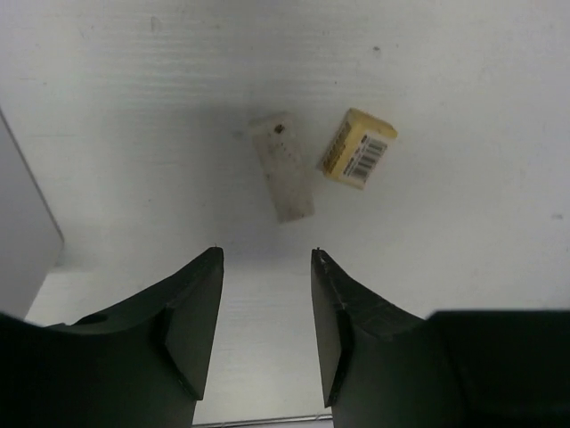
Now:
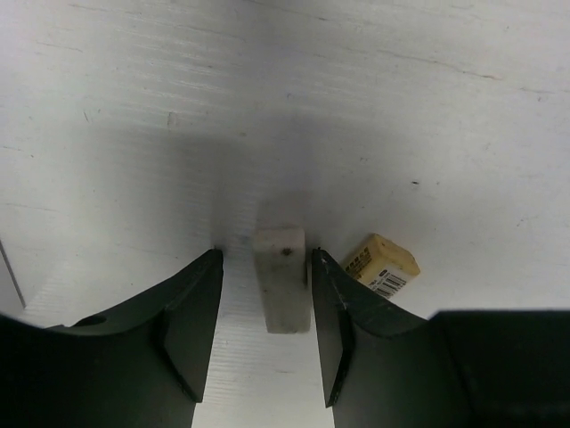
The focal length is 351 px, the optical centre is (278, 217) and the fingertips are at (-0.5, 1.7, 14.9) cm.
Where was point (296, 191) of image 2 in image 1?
[275, 76]
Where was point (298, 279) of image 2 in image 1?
[295, 157]
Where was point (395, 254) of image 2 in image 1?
[373, 122]
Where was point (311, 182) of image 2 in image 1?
[286, 65]
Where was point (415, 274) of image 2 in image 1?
[394, 136]
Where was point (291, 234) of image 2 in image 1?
[280, 116]
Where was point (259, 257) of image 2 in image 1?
[256, 139]
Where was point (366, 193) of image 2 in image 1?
[336, 68]
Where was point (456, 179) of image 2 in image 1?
[412, 39]
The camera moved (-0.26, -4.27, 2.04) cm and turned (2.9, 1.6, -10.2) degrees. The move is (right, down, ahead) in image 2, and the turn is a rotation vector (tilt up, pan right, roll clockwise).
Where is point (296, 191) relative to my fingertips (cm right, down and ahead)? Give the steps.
In image 1: (275, 76)
Lens distortion: small
With the camera's turn undone = (275, 76) rotated by (-2.9, -1.6, 10.2) degrees = (288, 97)
Shift in y = 97 - 191 = -94 px
Pixels from centre = 97 - 217 = -120 px
Depth = (focal length * move down - pixels from centre * move ahead) / shift = (351 * (-4.27) - (-120) * 2.04) / (-94) = (-1498.77 - (-244.8)) / (-94) = -1253.97 / (-94) = 13.3 cm
Right of the camera = (x - centre x) * depth / focal length = (296 - 278) * 13.3 / 351 = 0.7 cm
Down from the camera = (y - centre y) * depth / focal length = (191 - 217) * 13.3 / 351 = -1.0 cm
From the fingertips = (right, down, depth) - fingertips = (0.7, -1.0, 13.3) - (-0.5, 1.7, 14.9) = (1.2, -2.7, -1.6) cm
Is that point where the fingertips would close? no
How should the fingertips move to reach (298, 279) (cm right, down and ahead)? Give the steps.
In image 1: (295, 157)
Lens distortion: small
With the camera's turn undone = (295, 157) rotated by (-2.9, -1.6, 10.2) degrees = (294, 178)
Shift in y = 178 - 279 = -101 px
Pixels from centre = 178 - 217 = -39 px
Depth = (focal length * move down - pixels from centre * move ahead) / shift = (351 * (-4.27) - (-39) * 2.04) / (-101) = (-1498.77 - (-79.56)) / (-101) = -1419.21 / (-101) = 14.1 cm
Right of the camera = (x - centre x) * depth / focal length = (298 - 278) * 14.1 / 351 = 0.8 cm
Down from the camera = (y - centre y) * depth / focal length = (279 - 217) * 14.1 / 351 = 2.5 cm
From the fingertips = (right, down, depth) - fingertips = (0.8, 2.5, 14.1) - (-0.5, 1.7, 14.9) = (1.3, 0.8, -0.8) cm
Is that point where the fingertips would close? yes
